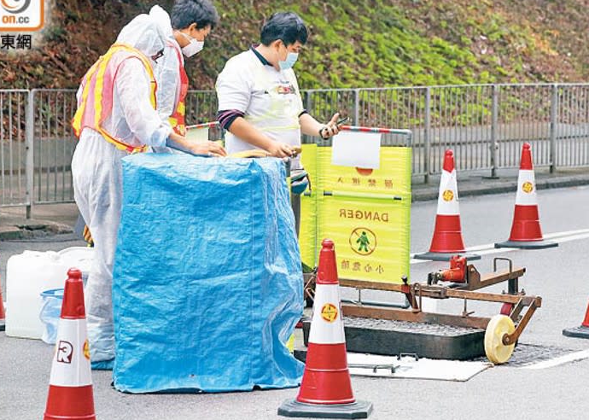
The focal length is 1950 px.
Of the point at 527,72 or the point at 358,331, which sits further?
the point at 527,72

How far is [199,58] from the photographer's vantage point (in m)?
31.5

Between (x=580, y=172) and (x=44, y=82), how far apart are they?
7.94m

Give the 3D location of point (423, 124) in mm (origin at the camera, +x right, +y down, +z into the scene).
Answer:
(1620, -1074, 24398)

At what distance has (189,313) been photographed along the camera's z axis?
970cm

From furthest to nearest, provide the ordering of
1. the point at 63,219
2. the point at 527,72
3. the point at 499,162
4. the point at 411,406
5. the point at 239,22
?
the point at 527,72 → the point at 239,22 → the point at 499,162 → the point at 63,219 → the point at 411,406

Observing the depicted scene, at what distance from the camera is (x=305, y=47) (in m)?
34.4

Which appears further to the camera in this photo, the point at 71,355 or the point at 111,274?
the point at 111,274

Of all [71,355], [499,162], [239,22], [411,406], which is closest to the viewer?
[71,355]

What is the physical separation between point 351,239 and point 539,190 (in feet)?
39.9

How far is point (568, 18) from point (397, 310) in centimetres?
3376

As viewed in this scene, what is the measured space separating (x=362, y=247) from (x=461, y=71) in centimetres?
2485

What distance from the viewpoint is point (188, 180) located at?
982 centimetres

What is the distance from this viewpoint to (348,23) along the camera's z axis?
3650 cm

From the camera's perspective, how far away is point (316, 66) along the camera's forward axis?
3387cm

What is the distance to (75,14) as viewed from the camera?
30.8 m

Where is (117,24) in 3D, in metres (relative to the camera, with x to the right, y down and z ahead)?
(-2.86, -3.00, 31.47)

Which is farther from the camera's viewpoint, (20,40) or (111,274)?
(20,40)

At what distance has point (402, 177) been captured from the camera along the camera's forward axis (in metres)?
13.0

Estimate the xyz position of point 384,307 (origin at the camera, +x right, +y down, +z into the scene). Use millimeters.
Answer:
(554, 602, 11998)

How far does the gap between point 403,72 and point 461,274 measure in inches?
952

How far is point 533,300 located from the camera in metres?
11.0

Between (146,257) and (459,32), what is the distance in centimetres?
3048
